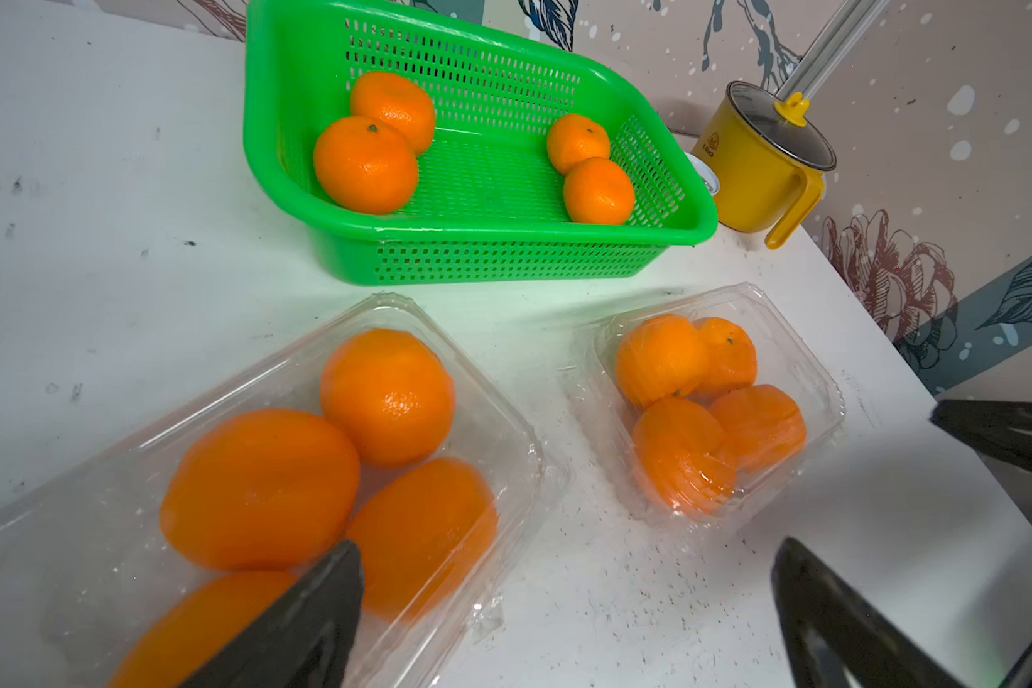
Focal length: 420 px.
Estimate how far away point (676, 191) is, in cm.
43.6
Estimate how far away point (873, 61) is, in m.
0.667
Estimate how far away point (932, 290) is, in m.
0.614
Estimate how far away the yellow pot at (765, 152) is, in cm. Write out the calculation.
True size: about 16.7 cm
Edge pixels: (706, 127), (823, 192)
Apparent size = sqrt((823 - 706)^2 + (192 - 127)^2) = 134 px
Distance = focal length * true size / apparent size = 420 * 16.7 / 134 = 52.3 cm
